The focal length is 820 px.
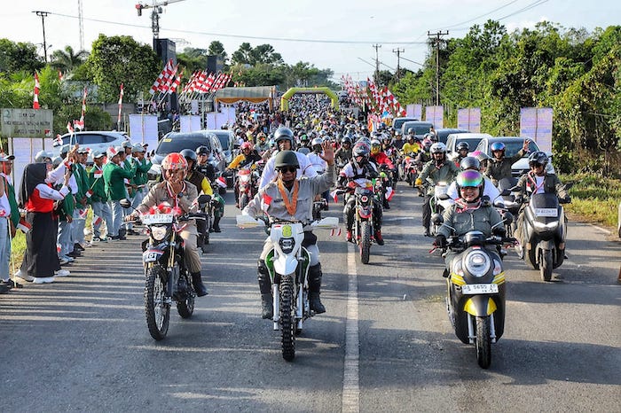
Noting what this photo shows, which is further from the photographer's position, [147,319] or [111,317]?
[111,317]

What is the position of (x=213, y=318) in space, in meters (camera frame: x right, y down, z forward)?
(-1.06, 1.23, 8.96)

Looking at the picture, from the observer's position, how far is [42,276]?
1127 cm

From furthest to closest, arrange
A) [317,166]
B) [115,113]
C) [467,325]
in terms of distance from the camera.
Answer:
[115,113], [317,166], [467,325]

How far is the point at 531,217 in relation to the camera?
440 inches

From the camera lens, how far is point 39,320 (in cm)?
913

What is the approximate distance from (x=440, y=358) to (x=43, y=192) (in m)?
6.52

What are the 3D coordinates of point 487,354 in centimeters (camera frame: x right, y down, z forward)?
(149, 124, 692)

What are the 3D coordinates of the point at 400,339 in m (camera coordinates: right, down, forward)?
(0.87, 1.29, 7.95)

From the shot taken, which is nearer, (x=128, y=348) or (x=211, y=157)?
(x=128, y=348)

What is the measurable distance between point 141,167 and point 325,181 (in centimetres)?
961

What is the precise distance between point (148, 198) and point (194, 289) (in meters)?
1.11

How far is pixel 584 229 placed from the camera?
1570 centimetres

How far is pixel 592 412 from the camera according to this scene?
233 inches

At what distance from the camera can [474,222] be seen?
791cm

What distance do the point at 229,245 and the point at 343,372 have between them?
7767 mm

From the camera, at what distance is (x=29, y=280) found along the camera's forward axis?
37.1ft

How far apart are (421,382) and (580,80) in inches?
786

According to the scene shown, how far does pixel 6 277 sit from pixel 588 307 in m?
7.31

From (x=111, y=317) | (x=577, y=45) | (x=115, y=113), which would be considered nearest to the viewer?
(x=111, y=317)

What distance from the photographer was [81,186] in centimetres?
1383

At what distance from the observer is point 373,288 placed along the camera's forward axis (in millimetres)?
10492

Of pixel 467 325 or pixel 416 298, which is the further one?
pixel 416 298
